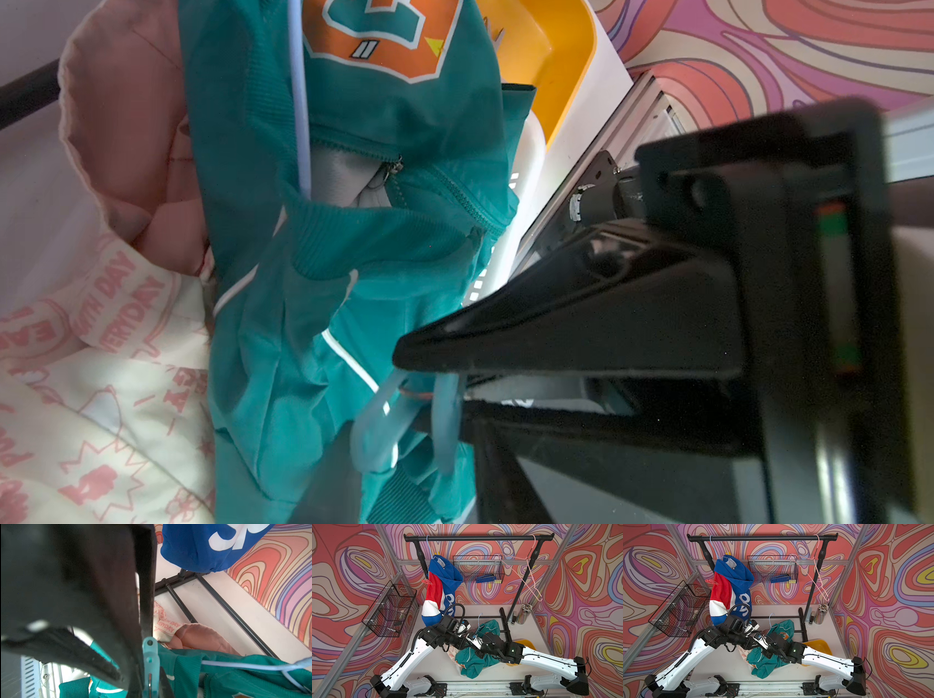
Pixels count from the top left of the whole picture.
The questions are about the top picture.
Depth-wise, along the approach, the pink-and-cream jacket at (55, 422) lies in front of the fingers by 35 mm.
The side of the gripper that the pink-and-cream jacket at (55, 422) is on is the left.
